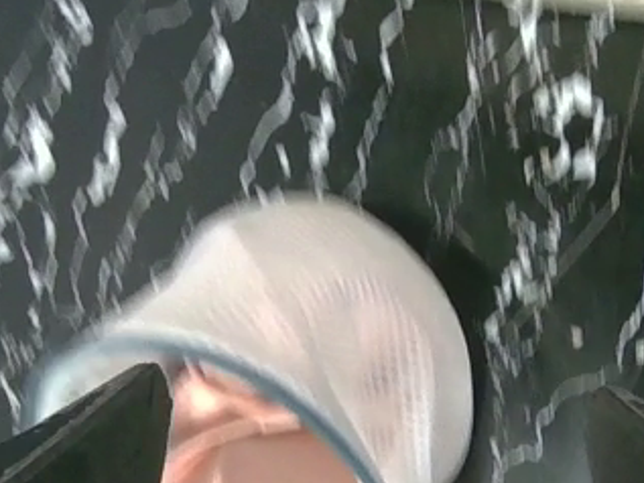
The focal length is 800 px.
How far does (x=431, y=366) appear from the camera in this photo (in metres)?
0.306

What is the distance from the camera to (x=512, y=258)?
0.348m

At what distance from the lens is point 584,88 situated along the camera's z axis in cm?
34.2

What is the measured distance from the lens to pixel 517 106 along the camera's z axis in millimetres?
354

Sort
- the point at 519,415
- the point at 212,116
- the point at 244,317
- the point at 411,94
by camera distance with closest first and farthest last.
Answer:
1. the point at 244,317
2. the point at 519,415
3. the point at 411,94
4. the point at 212,116

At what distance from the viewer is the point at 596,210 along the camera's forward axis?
0.335 meters

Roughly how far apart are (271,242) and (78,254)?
197 mm

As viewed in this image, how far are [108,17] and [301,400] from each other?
0.291 m

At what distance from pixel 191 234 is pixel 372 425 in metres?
0.181

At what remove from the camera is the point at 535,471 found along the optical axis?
0.335 meters

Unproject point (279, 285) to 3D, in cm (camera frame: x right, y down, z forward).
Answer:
(-1.5, 1.6, 28.1)

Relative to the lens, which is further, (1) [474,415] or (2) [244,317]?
(1) [474,415]

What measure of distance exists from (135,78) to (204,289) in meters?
0.211

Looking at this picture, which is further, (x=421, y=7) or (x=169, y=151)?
(x=169, y=151)

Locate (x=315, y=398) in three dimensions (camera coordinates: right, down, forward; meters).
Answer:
(-0.002, 0.053, 0.264)

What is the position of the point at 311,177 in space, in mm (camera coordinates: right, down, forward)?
(-5, -31, 396)

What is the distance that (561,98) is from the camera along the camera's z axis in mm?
346

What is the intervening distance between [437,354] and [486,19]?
0.517 feet

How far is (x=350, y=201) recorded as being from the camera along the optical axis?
386 millimetres

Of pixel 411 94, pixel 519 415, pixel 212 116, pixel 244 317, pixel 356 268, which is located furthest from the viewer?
pixel 212 116

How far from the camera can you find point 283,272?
286mm

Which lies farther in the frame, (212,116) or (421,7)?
(212,116)

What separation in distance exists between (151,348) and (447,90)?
18.9 centimetres
